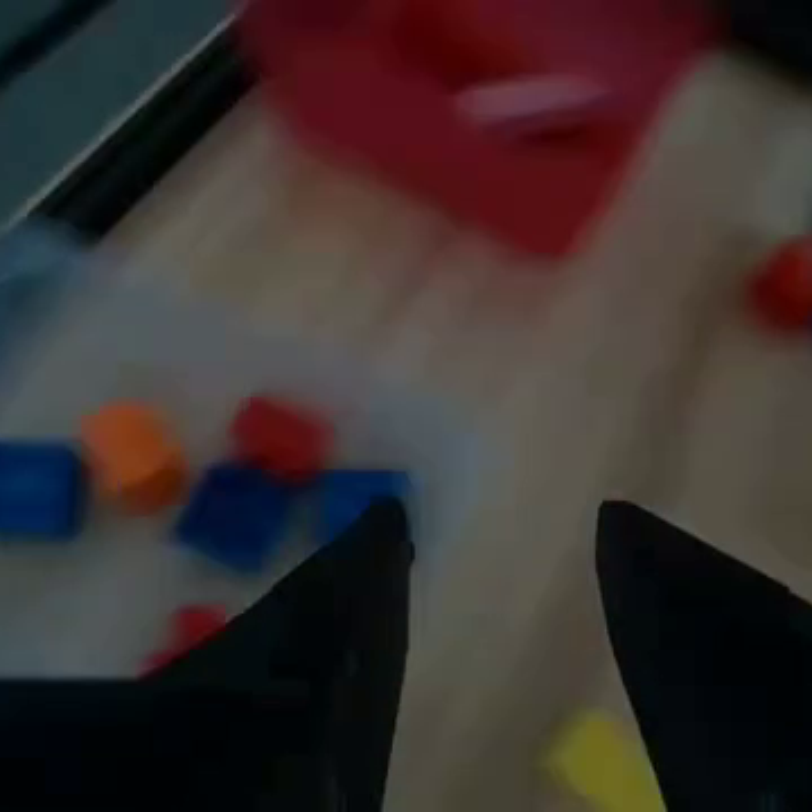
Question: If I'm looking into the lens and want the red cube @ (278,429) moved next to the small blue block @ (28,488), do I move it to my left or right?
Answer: Right

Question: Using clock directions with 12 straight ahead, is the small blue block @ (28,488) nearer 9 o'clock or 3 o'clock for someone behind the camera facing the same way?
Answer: 9 o'clock

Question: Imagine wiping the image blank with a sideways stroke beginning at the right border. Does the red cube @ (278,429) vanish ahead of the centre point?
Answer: No

